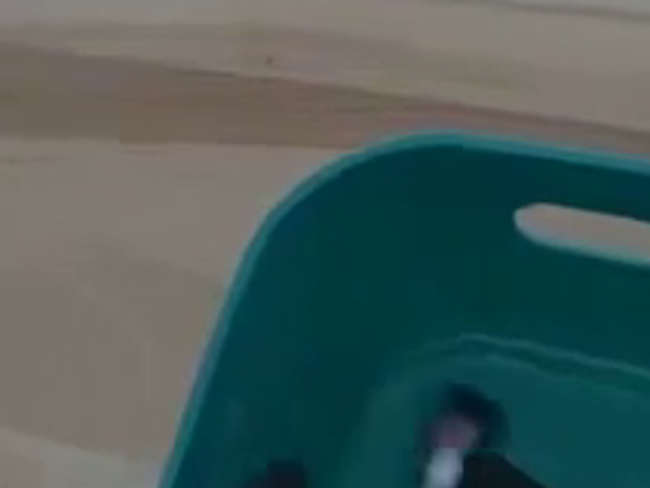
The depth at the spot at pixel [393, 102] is 222 millimeters.
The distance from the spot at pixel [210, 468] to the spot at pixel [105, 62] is 130 millimeters.
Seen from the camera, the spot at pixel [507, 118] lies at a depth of 215 millimeters.
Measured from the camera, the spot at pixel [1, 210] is 234 millimeters away.
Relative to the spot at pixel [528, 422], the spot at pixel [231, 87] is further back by 47 millimeters.
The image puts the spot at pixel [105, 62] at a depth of 244 millimeters.
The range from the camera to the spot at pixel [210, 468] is 146 millimeters.
